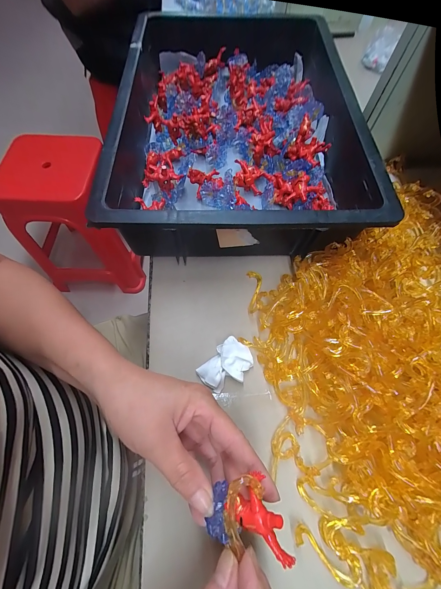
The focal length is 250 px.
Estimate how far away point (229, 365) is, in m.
0.256
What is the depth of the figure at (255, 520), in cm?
16.6
